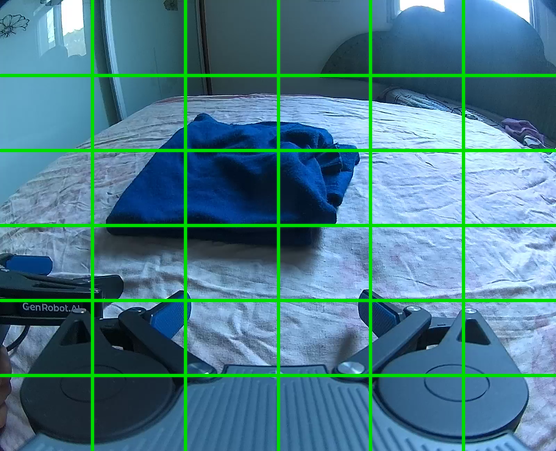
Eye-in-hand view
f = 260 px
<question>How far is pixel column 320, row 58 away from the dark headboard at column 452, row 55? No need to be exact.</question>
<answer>around 784 millimeters</answer>
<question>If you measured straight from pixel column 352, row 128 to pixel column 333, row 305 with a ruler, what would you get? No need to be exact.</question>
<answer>around 374 millimeters</answer>
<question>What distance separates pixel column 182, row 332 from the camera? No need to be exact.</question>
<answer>around 143 millimeters</answer>
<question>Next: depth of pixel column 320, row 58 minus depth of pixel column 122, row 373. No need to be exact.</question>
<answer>around 1158 millimeters</answer>
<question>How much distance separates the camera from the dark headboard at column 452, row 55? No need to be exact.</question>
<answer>around 945 millimeters</answer>
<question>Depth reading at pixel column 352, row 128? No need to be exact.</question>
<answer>around 431 millimeters</answer>
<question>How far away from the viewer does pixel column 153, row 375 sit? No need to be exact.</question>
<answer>around 51 millimeters</answer>
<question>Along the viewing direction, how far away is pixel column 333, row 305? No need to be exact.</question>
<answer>around 159 millimeters</answer>
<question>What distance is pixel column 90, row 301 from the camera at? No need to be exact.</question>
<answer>around 103 millimeters</answer>
